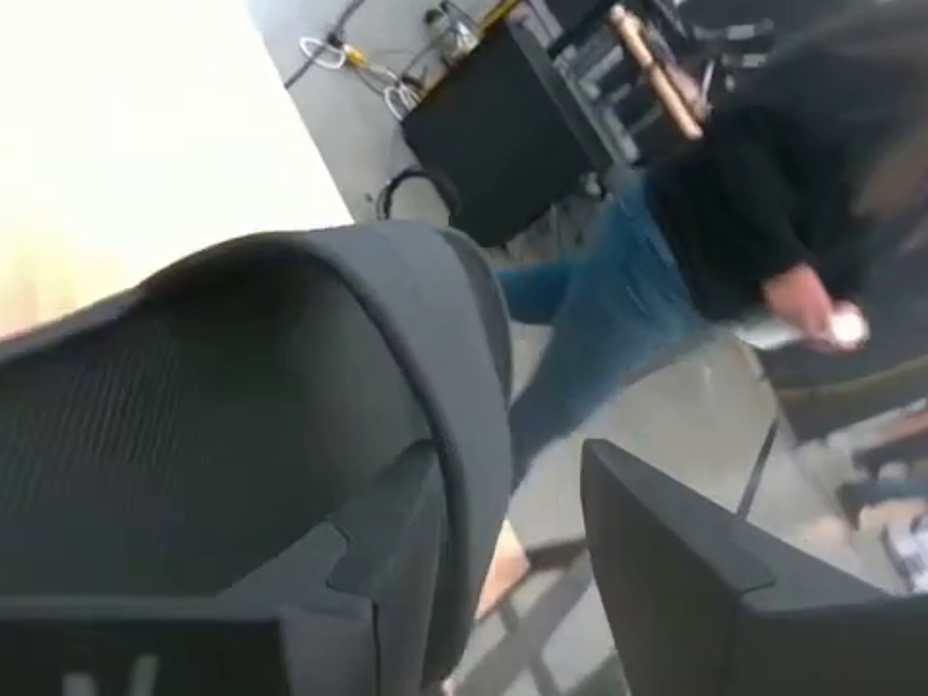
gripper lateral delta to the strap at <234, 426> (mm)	62 to the left
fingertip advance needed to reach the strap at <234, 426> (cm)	3.2
